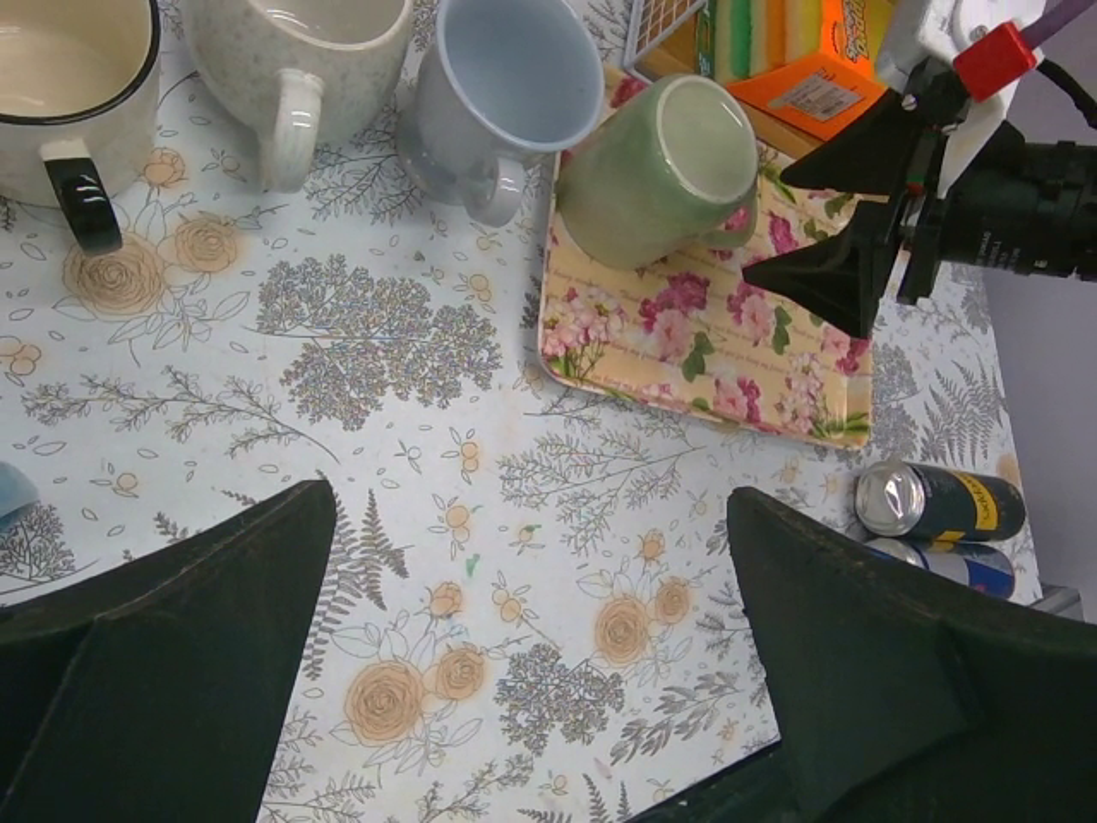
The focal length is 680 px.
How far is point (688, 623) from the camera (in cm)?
43.0
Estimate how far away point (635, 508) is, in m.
0.420
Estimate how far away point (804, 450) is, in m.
0.501
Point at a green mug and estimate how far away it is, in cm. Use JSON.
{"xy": [660, 180], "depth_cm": 34.6}
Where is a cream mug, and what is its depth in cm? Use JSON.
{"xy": [302, 69], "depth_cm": 27.1}
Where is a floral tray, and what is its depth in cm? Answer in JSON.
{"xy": [676, 335], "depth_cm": 44.6}
